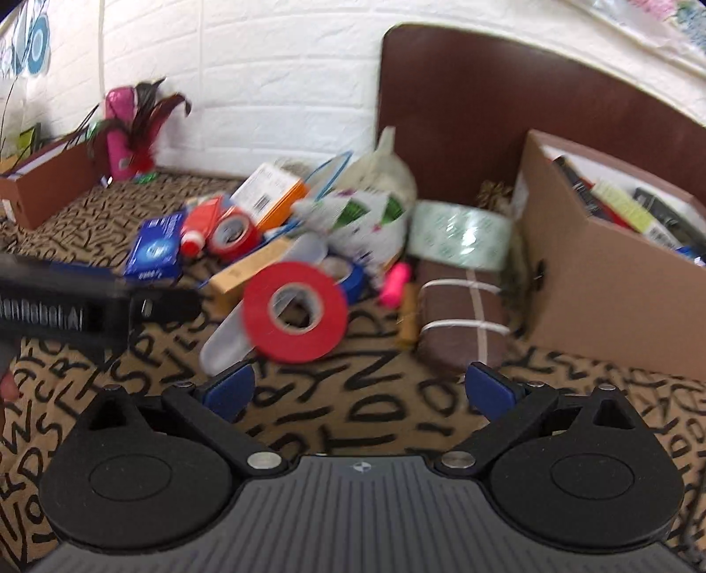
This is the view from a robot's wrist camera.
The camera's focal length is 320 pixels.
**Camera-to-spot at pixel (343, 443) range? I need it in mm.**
The depth is 177 mm.

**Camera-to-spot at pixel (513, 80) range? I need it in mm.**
The depth is 337 mm.

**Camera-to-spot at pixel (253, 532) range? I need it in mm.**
The depth is 38 mm.

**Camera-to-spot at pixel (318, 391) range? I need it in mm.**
The depth is 206 mm.

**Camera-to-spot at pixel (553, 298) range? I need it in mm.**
The depth is 210 mm.

